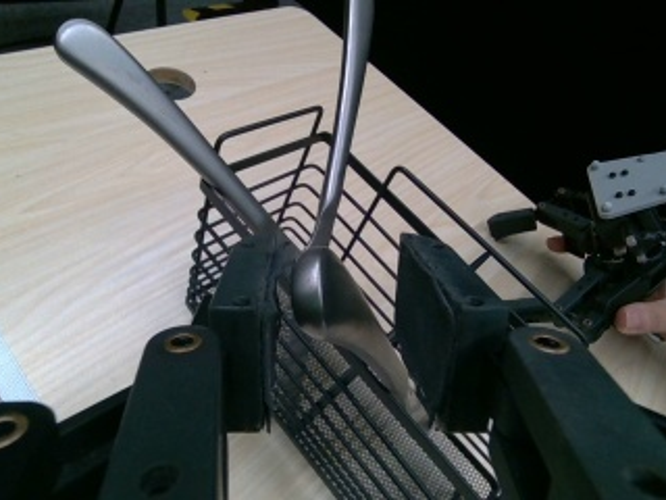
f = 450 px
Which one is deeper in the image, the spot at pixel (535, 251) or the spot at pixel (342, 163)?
The spot at pixel (535, 251).
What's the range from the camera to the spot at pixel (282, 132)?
Around 42.6 cm.
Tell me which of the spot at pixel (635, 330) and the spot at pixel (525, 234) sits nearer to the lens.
The spot at pixel (635, 330).
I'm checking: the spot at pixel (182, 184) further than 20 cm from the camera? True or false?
True.
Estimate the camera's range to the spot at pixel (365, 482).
Around 25.9 cm.
